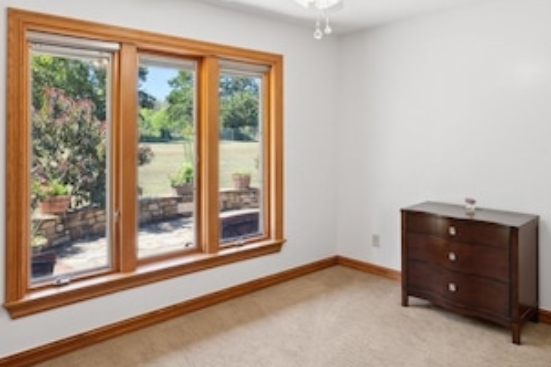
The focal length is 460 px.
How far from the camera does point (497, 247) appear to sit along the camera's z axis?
3157mm

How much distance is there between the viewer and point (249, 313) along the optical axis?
3.61m

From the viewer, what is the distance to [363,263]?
182 inches

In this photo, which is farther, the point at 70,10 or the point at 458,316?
the point at 458,316

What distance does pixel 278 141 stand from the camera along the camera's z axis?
4.16 metres

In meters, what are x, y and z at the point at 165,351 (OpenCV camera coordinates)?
(-0.70, 1.04, 2.99)

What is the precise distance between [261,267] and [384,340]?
4.35 ft

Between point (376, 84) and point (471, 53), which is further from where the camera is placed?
point (376, 84)

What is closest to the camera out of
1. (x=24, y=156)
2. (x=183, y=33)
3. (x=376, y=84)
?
(x=24, y=156)

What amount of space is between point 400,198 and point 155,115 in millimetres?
2316

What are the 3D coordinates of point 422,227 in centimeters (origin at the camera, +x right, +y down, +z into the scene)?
(113, 31, 356)

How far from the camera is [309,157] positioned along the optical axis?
14.7 feet

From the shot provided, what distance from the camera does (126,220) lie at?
3241 millimetres

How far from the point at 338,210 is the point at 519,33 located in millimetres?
2330

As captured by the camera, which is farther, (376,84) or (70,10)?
(376,84)

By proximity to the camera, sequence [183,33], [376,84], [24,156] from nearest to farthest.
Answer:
[24,156]
[183,33]
[376,84]

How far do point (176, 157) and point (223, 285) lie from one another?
1.12 metres

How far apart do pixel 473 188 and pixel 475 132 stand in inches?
18.2

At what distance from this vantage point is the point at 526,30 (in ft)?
10.9

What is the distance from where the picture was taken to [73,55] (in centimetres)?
293

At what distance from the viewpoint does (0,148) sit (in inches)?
101

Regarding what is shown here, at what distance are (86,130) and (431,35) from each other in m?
2.91

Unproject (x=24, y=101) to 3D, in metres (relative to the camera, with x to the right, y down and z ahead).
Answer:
(-1.50, -0.50, 2.67)
